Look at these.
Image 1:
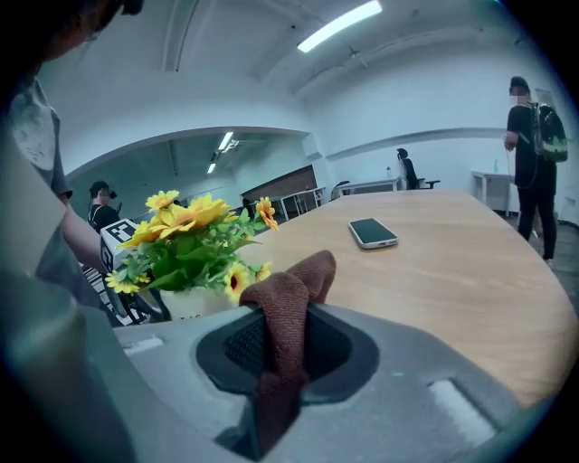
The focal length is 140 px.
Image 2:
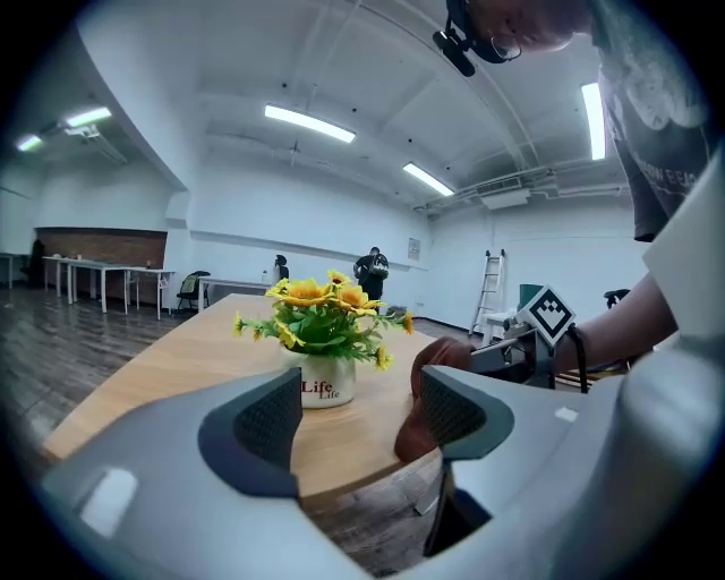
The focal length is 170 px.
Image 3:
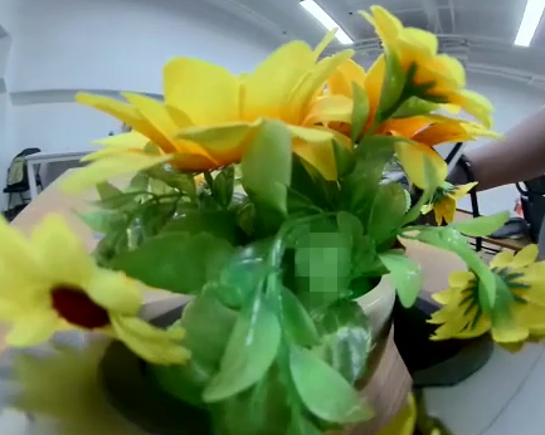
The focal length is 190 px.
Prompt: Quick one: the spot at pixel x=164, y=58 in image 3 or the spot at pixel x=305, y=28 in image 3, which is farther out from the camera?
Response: the spot at pixel x=305, y=28 in image 3

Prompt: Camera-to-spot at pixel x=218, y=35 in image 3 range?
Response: 228.2 centimetres

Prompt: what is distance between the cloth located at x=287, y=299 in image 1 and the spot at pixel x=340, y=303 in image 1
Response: 11.6 centimetres

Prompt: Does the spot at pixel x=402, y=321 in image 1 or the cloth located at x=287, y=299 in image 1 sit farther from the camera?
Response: the spot at pixel x=402, y=321 in image 1

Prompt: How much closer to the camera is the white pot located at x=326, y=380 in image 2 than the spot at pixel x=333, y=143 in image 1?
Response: 257.4 centimetres

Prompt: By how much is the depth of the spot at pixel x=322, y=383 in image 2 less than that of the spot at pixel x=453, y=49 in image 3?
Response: 129.9 centimetres

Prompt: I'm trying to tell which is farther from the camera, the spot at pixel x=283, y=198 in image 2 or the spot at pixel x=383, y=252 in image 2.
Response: the spot at pixel x=383, y=252 in image 2

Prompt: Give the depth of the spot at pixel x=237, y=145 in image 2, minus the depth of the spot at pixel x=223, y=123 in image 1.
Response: 51.3 centimetres

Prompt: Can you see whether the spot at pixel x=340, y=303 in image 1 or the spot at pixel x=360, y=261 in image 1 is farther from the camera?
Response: the spot at pixel x=360, y=261 in image 1

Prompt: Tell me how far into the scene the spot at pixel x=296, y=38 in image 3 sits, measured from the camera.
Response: 270.7 centimetres

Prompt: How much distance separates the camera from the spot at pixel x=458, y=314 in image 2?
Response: 383.0 centimetres

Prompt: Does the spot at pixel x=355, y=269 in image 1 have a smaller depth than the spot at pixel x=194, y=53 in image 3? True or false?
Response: true

